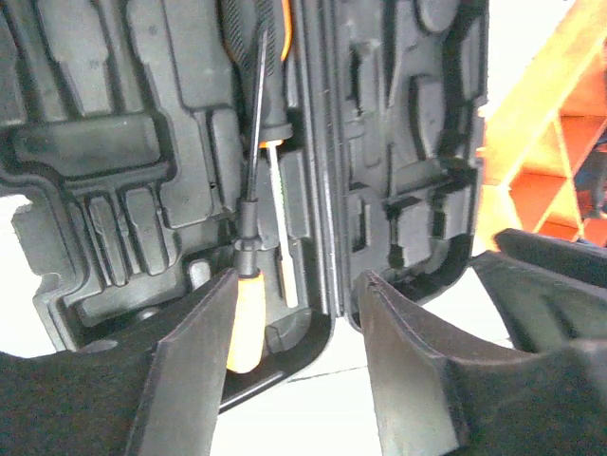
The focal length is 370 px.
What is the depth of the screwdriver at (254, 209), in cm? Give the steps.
Physical span: about 18.1 cm
Endpoints: (244, 373), (266, 30)
Span in pixels = sqrt((266 - 244)^2 + (373 - 30)^2) = 344 px
Depth = focal length * physical span / span in pixels = 370 * 18.1 / 344 = 19.5 cm
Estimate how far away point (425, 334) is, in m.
0.084
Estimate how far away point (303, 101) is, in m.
0.191
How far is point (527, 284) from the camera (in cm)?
16.8
